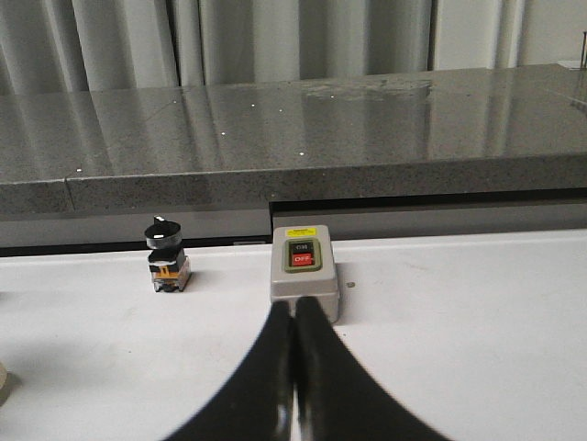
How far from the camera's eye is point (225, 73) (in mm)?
1080

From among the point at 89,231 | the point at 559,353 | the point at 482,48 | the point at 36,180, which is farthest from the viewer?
the point at 482,48

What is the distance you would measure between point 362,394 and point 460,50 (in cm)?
110.8

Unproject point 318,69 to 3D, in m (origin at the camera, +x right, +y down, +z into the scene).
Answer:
(0.069, -0.345, 1.115)

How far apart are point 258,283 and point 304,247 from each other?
0.076 meters

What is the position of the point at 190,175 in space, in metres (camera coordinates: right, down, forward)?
(-0.110, -0.037, 0.497)

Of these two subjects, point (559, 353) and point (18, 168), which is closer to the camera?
point (559, 353)

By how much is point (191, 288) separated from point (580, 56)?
3.425ft

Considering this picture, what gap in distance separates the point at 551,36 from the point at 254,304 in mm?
972

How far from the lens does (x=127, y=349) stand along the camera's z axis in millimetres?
387

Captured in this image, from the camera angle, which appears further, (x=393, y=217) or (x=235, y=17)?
(x=235, y=17)

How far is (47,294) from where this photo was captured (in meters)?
0.473

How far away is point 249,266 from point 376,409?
1.427ft

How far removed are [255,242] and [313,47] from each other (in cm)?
68.9

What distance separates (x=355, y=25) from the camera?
104.2 centimetres

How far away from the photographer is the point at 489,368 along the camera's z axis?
0.342 metres

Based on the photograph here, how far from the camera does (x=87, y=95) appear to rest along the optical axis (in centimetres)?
102.4

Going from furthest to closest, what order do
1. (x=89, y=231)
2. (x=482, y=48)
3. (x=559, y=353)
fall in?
(x=482, y=48), (x=89, y=231), (x=559, y=353)

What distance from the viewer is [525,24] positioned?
1.005 metres

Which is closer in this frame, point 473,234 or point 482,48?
point 473,234

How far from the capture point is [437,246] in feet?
1.682

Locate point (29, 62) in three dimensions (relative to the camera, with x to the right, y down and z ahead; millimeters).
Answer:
(-625, -351, 1091)

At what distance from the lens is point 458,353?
14.15 inches
